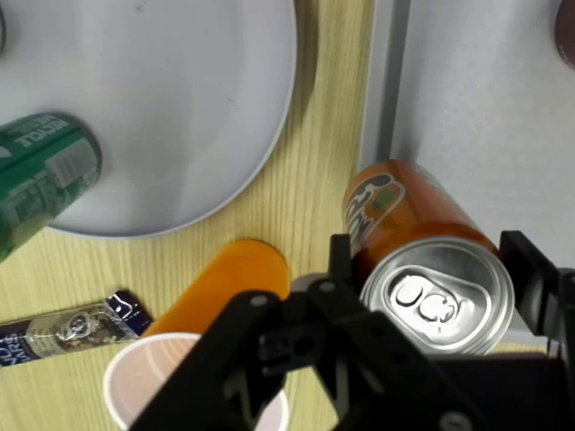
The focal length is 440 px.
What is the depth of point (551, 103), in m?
0.263
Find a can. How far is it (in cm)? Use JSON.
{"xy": [414, 204], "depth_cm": 16.4}
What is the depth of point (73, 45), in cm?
25.7
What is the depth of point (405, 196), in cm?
17.4
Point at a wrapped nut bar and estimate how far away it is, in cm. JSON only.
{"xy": [67, 330], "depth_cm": 33.2}
